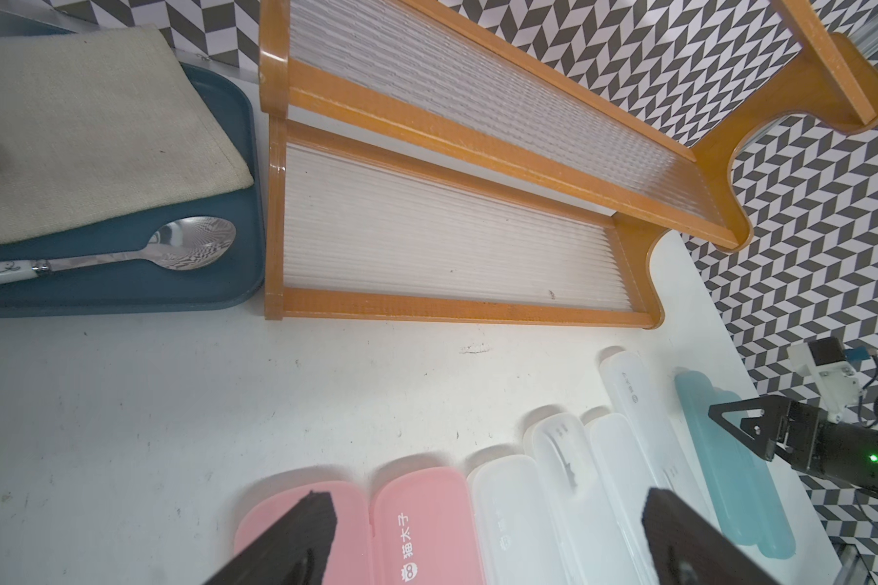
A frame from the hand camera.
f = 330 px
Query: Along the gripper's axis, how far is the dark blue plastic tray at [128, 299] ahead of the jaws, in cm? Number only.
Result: 13.4
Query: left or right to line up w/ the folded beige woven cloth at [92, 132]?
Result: left
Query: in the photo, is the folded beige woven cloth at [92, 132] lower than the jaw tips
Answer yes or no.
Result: No
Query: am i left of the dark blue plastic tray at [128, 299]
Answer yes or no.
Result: No
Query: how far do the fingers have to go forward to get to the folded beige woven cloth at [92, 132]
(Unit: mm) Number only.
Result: 198
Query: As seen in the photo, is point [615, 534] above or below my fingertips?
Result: Below
